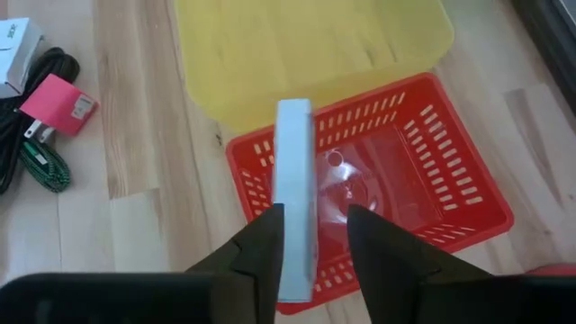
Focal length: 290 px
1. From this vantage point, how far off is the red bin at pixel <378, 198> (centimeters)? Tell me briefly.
The red bin at pixel <378, 198> sits about 23.1 cm away.
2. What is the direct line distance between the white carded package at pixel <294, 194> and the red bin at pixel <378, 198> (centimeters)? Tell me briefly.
roughly 13.9 cm
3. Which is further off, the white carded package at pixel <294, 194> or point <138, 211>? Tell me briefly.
I'd go with point <138, 211>.
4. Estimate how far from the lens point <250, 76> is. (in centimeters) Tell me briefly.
27.2 cm or so.
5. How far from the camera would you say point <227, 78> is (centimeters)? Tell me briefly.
Roughly 27.3 cm from the viewpoint.
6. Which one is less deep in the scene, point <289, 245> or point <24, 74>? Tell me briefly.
It looks like point <289, 245> is nearer.
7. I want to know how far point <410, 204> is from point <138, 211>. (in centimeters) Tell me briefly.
Roughly 22.4 cm in a straight line.
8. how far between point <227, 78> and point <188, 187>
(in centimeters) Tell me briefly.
10.7 cm or so.
